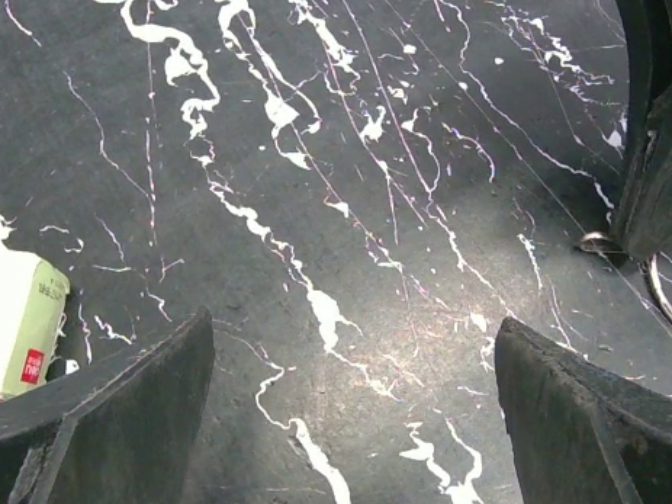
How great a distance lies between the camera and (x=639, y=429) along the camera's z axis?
0.074 meters

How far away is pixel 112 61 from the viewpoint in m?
0.304

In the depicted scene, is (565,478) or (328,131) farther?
(328,131)

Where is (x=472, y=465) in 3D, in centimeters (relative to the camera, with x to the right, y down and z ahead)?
(5.6, 8.7, 23.0)

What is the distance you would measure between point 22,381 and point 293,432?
0.107 m

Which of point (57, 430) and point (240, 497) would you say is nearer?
point (57, 430)

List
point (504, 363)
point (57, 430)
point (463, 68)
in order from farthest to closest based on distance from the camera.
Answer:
point (463, 68), point (504, 363), point (57, 430)

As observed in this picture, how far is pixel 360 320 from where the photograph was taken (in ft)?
0.829

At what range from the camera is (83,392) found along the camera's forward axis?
0.302 feet

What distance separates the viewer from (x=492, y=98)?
0.973ft

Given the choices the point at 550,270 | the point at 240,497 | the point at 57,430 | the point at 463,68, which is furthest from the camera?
the point at 463,68

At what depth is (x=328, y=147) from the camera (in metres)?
0.285

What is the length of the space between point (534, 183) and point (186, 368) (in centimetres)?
20.8

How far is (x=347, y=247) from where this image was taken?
0.871 feet

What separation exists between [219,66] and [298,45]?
43mm

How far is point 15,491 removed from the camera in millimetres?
67

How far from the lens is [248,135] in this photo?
0.287 metres

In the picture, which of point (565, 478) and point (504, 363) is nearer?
point (565, 478)

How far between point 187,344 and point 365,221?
0.499ft

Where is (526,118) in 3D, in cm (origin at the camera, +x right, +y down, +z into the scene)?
(9.9, -6.9, 29.2)

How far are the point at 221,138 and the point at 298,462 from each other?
0.158 meters

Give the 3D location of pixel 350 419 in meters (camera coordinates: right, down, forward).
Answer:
(0.006, 0.070, 0.237)

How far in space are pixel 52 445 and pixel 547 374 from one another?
0.081m
